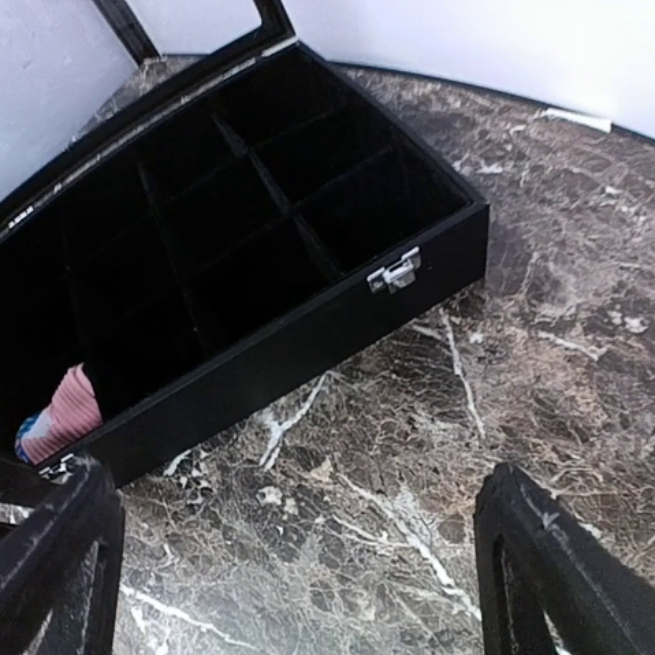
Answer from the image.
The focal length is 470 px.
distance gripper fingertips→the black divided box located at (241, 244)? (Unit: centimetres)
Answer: I'd put it at 23.2 cm.
